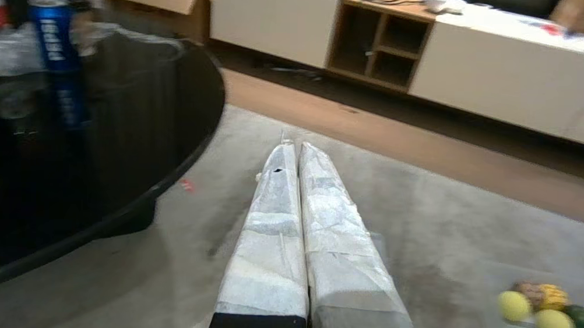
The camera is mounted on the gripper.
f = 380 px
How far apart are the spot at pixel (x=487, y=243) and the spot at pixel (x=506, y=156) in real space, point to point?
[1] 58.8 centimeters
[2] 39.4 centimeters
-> 1
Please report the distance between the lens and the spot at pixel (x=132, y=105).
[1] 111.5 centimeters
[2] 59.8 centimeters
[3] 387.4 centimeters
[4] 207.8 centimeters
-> 2
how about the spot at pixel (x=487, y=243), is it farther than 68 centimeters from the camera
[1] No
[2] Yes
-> 2
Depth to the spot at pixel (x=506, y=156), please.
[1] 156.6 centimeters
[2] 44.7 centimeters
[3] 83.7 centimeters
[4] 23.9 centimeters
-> 1
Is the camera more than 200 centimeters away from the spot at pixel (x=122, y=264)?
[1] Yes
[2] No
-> 2
